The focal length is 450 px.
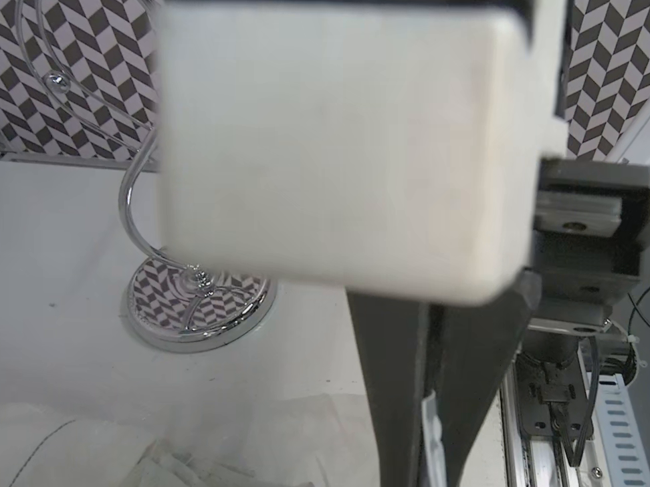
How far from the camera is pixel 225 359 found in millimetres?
466

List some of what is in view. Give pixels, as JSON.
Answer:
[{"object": "white zip strip", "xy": [435, 456]}]

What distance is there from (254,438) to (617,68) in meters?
0.562

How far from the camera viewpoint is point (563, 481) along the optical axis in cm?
35.1

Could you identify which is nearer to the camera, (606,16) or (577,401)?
(577,401)

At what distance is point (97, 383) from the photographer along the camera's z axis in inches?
18.19

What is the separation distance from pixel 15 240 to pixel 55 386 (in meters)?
0.209

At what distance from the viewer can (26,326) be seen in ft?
1.685

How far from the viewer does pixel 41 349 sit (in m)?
0.494

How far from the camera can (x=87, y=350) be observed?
0.487 m

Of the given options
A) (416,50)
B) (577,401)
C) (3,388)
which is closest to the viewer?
(416,50)

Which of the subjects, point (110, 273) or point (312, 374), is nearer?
point (312, 374)

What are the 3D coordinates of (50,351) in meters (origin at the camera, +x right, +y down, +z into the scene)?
(-0.257, 0.100, 0.491)

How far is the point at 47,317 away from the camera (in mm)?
520

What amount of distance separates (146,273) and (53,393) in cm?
13.1

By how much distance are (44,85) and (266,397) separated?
20.21 inches

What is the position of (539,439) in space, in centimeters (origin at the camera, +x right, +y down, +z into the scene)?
(19.3, 16.6, 37.0)

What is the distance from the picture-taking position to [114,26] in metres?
0.614
